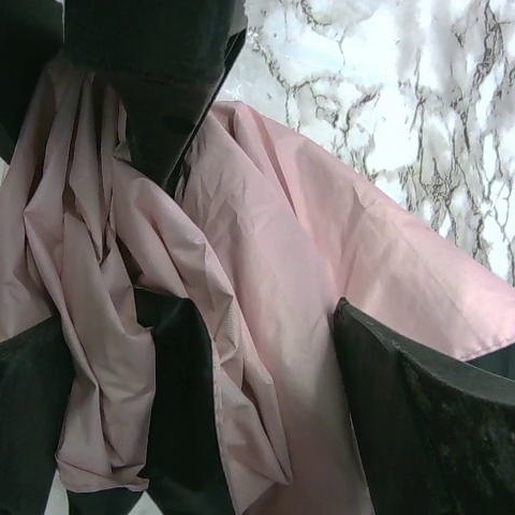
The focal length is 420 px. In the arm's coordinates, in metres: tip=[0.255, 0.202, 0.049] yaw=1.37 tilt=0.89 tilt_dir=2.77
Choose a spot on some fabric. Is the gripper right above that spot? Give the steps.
Fabric: pixel (275, 231)
Spot straight below the gripper: (210, 315)
Offset right in the picture ≈ 0.020 m
Offset up in the picture ≈ 0.029 m
Picture right, in the arm's axes = (cos(yaw), sin(yaw)) = (cos(1.37), sin(1.37)) = (0.199, 0.980)
Picture up, in the arm's axes = (-sin(yaw), cos(yaw)) = (-0.980, 0.199)
Move = offset right * picture right + offset up * picture up = 0.020 * (0.199, 0.980) + 0.029 * (-0.980, 0.199) = (-0.024, 0.025) m
New position = tip + move = (0.255, 0.202) + (-0.024, 0.025) = (0.231, 0.227) m
Length of the move = sqrt((-0.024)^2 + 0.025^2) = 0.035 m
Lined up (within 0.02 m)? 0.035 >= 0.02, so no
